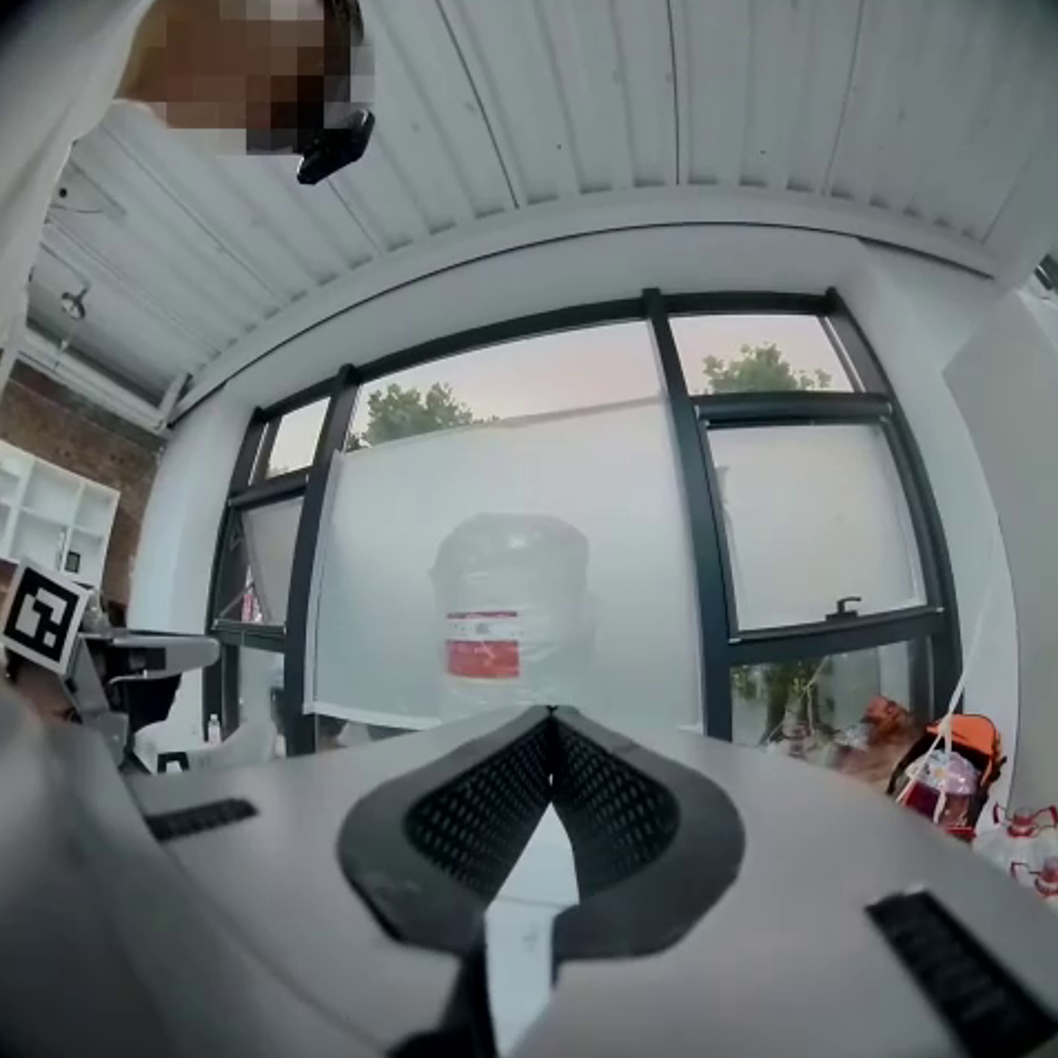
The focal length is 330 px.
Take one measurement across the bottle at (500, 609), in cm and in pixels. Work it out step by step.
True size ≈ 25.4 cm
Endpoints: (441, 612), (592, 606)
Size in the image = √((592 - 441)² + (612 - 606)²) = 151 px
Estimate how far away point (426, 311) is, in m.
1.410
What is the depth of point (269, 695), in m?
1.483
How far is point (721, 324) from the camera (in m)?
1.327
